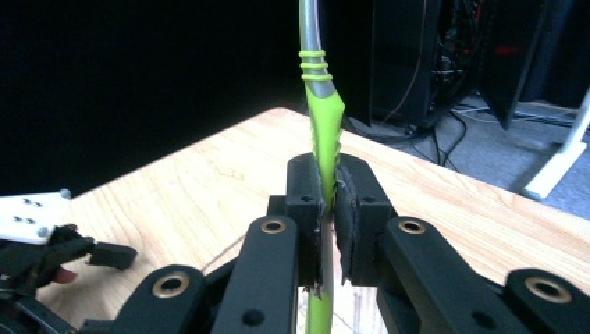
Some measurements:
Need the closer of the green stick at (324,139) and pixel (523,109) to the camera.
the green stick at (324,139)

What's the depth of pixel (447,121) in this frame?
166.7 cm

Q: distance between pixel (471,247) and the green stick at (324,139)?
27.1 cm

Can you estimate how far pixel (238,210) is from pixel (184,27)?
65.2 cm

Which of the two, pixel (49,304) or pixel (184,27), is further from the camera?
pixel (184,27)

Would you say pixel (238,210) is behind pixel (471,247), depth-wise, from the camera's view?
yes

